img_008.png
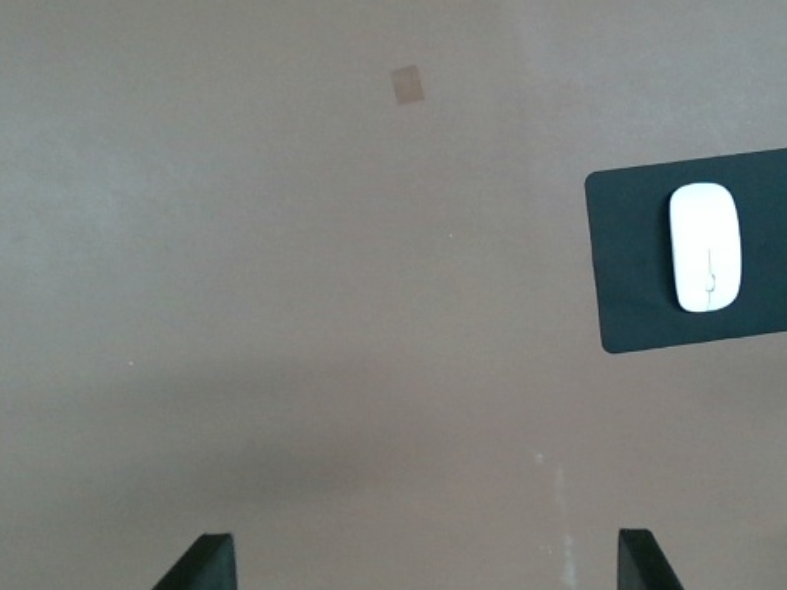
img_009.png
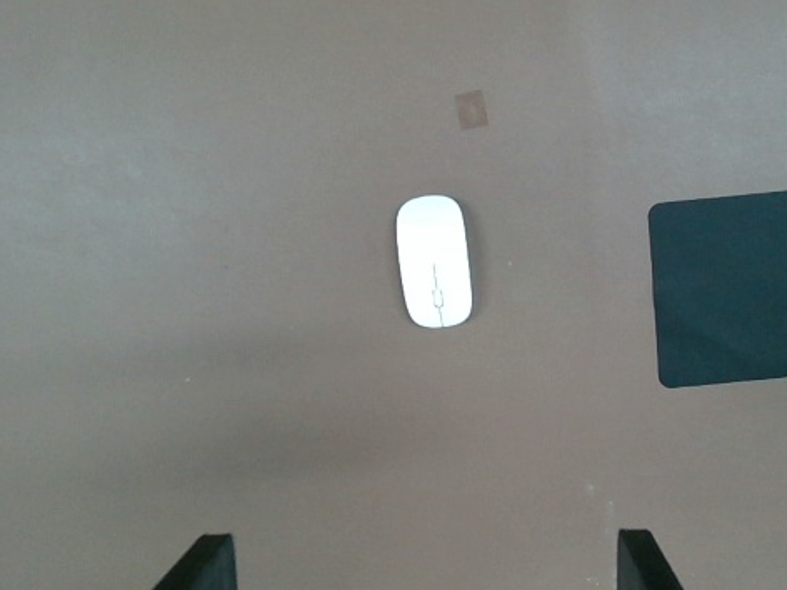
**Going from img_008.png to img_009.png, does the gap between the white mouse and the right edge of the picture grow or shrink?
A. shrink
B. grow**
B

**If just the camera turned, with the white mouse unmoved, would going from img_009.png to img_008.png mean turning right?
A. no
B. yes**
A

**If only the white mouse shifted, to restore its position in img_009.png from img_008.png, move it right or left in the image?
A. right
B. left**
B

